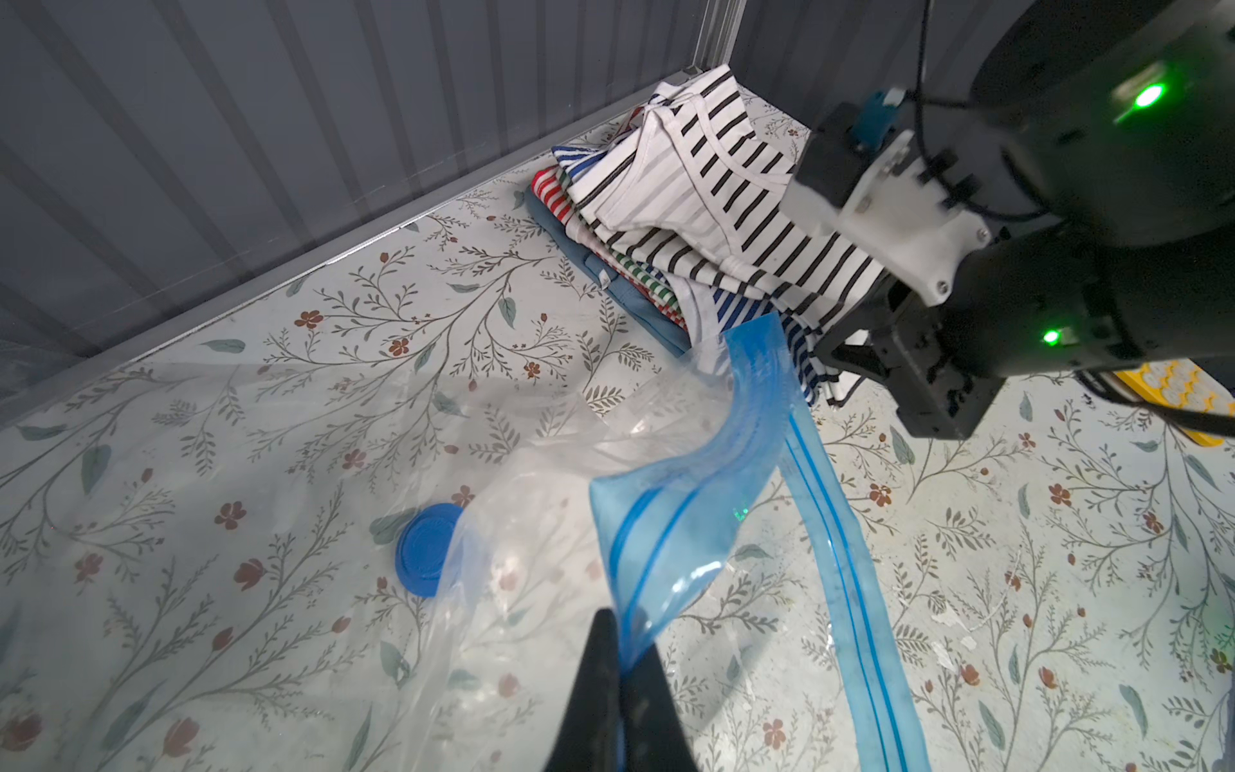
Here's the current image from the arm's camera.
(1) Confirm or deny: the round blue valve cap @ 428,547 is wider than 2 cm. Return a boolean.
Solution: true
